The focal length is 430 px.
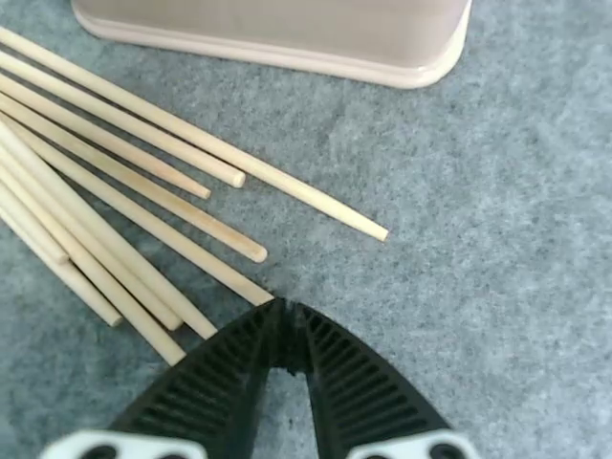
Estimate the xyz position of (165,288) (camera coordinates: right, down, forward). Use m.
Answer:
(-0.049, 0.019, 0.139)

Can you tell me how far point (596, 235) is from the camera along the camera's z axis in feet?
0.437

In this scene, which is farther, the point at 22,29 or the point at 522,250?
the point at 22,29

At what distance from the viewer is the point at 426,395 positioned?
130 millimetres

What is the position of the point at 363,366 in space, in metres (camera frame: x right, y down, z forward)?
(0.010, 0.031, 0.098)

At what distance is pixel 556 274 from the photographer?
132 mm

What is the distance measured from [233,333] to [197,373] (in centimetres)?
1.7

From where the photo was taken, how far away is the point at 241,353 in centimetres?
10.1

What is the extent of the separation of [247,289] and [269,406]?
0.036 m

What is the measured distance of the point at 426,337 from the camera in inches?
5.21

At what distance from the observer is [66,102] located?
156 millimetres

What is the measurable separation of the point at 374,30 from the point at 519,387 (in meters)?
0.113

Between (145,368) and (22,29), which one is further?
(22,29)

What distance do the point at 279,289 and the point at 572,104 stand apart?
0.112 meters

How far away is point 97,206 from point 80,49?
60 millimetres

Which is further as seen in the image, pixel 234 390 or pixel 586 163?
pixel 586 163

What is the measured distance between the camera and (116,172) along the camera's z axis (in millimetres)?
148

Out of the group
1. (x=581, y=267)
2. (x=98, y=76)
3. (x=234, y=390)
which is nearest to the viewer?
(x=234, y=390)

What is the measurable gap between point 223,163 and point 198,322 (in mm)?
53

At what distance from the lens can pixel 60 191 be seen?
0.483ft

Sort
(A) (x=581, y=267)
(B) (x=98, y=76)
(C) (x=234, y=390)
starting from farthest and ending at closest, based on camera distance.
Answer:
(B) (x=98, y=76)
(A) (x=581, y=267)
(C) (x=234, y=390)

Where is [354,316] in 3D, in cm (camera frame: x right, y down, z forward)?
(1.1, 2.7, 13.5)

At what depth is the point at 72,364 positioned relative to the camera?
13.9 centimetres
